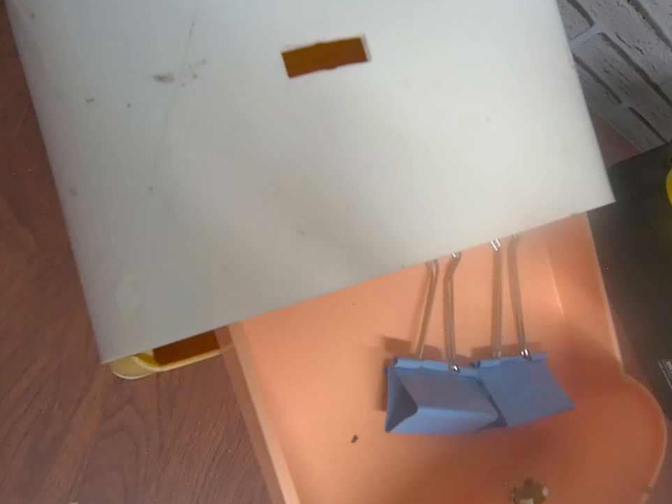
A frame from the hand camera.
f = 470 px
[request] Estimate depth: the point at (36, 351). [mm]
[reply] 307 mm
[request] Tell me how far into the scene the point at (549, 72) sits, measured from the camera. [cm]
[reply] 16.3 cm
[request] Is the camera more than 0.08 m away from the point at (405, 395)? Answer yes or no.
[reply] yes
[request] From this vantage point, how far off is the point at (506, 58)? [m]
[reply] 0.150 m
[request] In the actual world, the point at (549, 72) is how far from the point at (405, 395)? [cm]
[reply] 13.0 cm
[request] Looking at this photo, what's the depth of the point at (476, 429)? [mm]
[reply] 204 mm
